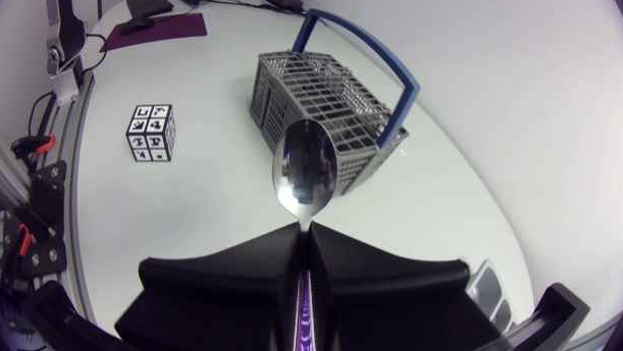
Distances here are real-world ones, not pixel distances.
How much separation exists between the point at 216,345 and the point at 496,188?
0.767m

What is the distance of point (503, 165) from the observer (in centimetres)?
50.3

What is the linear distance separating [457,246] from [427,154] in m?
0.240

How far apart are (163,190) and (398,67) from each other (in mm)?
331

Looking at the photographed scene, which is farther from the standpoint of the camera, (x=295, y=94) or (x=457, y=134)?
(x=457, y=134)

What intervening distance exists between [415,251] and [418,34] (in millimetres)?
656

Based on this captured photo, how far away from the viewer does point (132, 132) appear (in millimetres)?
235

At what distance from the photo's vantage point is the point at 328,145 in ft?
0.317

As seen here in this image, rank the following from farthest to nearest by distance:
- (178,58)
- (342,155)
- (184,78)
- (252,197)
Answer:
(178,58) → (184,78) → (252,197) → (342,155)

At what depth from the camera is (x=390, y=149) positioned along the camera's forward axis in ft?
1.003

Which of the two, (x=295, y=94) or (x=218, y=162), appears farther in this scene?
(x=218, y=162)

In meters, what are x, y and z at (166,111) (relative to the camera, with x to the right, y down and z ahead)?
(-0.204, -0.088, 0.272)

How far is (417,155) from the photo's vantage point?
50.4 cm

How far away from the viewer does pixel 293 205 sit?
0.101 meters

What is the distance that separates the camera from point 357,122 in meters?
0.282

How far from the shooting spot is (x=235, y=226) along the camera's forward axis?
0.925 feet

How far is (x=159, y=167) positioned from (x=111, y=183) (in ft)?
0.273

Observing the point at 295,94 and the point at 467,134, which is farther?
the point at 467,134

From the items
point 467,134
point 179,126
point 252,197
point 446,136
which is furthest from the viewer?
point 446,136

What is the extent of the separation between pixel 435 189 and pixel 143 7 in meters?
1.186

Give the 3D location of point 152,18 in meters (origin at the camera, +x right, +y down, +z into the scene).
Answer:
(-0.572, -0.556, 0.540)

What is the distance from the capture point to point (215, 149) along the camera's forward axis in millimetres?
338

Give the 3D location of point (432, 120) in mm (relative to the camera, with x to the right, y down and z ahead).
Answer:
(388, -170, 654)
